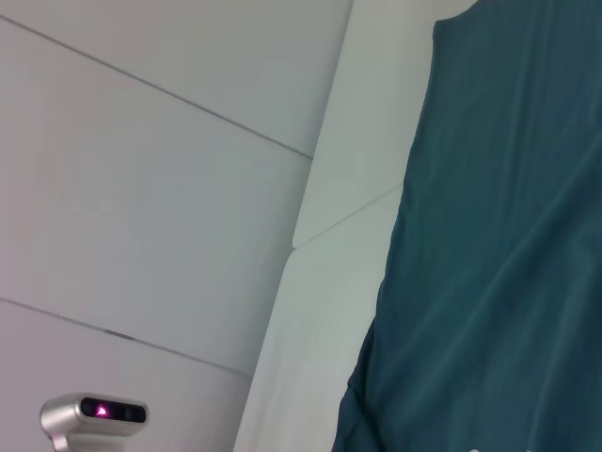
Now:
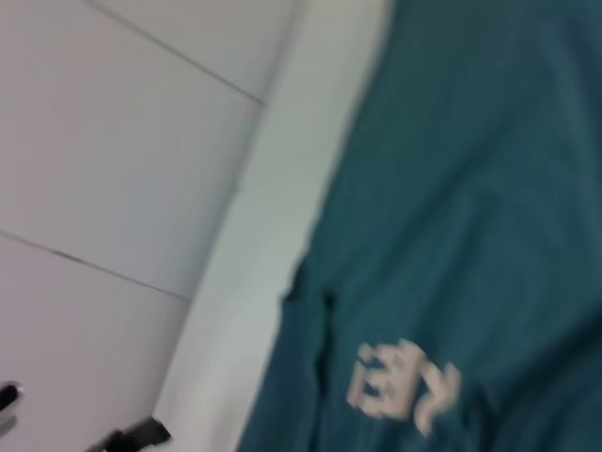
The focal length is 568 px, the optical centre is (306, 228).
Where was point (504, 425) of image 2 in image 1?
out of view
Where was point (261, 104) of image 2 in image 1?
[308, 158]
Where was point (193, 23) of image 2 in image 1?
[232, 83]
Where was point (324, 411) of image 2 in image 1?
out of view
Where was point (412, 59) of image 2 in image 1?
[477, 87]
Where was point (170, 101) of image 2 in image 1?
[214, 165]
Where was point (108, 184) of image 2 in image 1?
[156, 258]
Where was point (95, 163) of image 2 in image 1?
[142, 237]
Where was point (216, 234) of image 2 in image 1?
[273, 301]
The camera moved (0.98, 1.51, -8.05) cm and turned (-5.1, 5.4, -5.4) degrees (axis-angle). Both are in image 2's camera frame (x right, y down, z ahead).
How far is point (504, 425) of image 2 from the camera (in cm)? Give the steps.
Match in image 1: out of view, so can't triangulate
Depth by eye ≈ 32.6 cm
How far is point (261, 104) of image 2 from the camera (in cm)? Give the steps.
Match in image 1: (308, 158)
Lens distortion: small
Without the rotation = (308, 158) rotated by (5.1, -5.4, 5.4) degrees = (263, 104)
Parallax in x = 263 - 261 = 2 px, too small to triangulate
Depth by eye ≈ 108.6 cm
